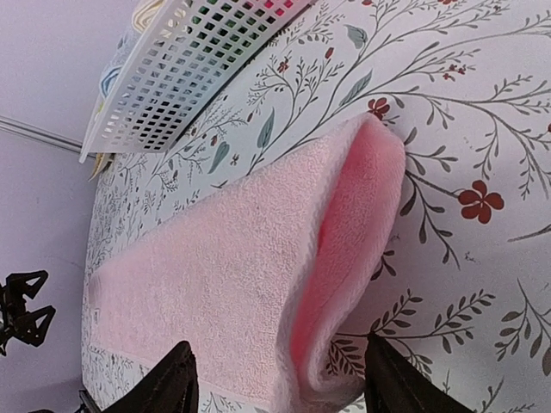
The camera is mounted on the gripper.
Query: Give the 3D distance separating point (180, 82) and point (48, 338).
Result: 0.79 m
Query: Work out how much farther point (134, 271) lies from the camera than point (256, 218) does.
Result: 0.14 m
Query: So is point (258, 261) further from the camera than 0.4 m, would you say? Yes or no?
Result: No
Query: Tell which is farther away: point (180, 82) or point (147, 251).
Result: Point (147, 251)
